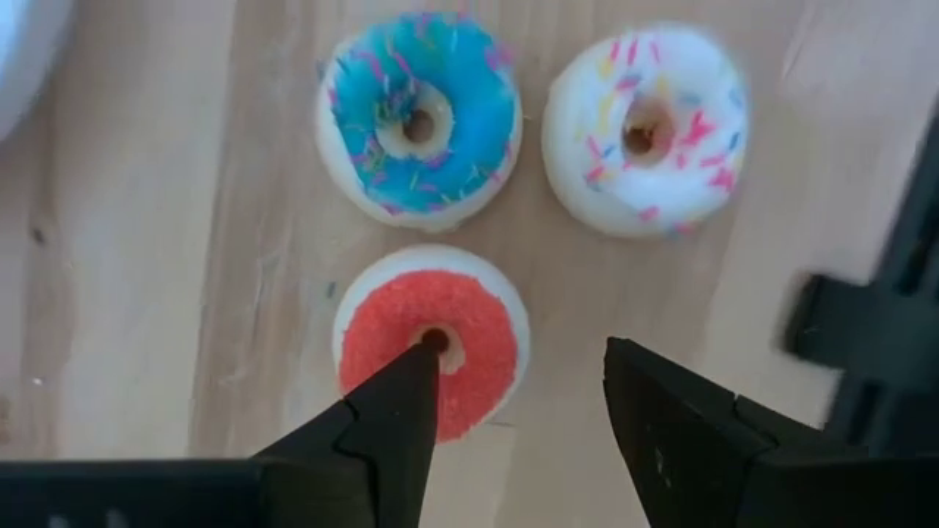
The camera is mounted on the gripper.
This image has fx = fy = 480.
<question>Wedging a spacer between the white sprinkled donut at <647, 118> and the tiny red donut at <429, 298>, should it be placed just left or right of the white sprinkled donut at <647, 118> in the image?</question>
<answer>left</answer>
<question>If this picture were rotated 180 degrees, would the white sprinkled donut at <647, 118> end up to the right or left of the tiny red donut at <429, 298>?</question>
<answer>left</answer>
